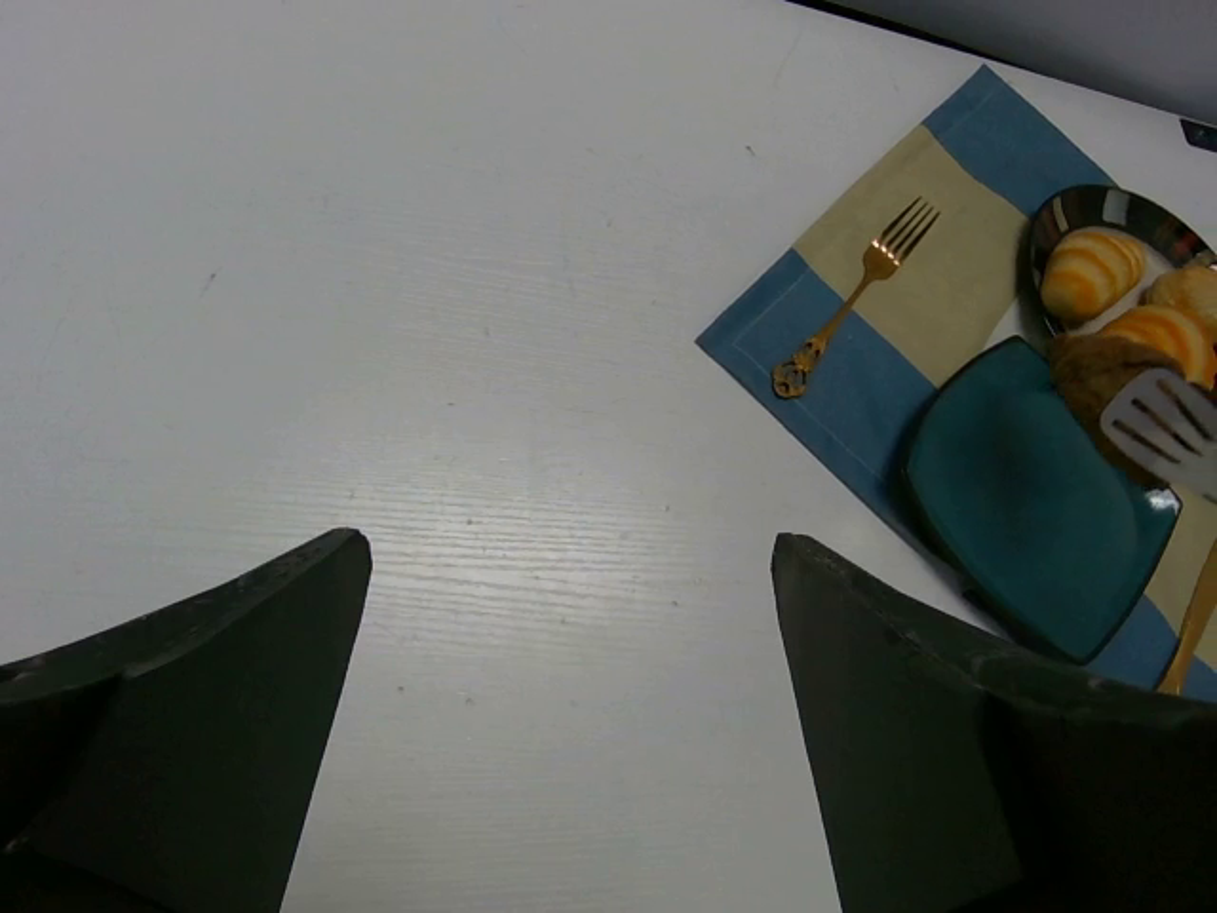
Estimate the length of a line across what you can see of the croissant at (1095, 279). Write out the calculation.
Actual span ≈ 6.0 cm
Opposite edges: (1061, 240), (1115, 301)
Apparent span = sqrt((1115 - 1061)^2 + (301 - 240)^2) = 81 px
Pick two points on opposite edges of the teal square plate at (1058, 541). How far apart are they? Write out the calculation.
Actual span ≈ 18.7 cm
Opposite edges: (935, 400), (1132, 606)
Apparent span = sqrt((1132 - 935)^2 + (606 - 400)^2) = 285 px
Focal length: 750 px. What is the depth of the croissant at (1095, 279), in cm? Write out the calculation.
Depth = focal length * actual span / apparent span = 750 * 6.0 / 81 = 55.6 cm
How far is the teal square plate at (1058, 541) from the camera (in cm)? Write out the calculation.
Depth = focal length * actual span / apparent span = 750 * 18.7 / 285 = 49.2 cm
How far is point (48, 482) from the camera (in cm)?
36.2
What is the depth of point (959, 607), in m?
0.471
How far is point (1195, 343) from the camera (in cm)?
51.8
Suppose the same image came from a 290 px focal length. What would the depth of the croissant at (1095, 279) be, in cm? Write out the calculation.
Depth = focal length * actual span / apparent span = 290 * 6.0 / 81 = 21.5 cm
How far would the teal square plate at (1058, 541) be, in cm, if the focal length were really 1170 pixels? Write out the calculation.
Depth = focal length * actual span / apparent span = 1170 * 18.7 / 285 = 76.8 cm
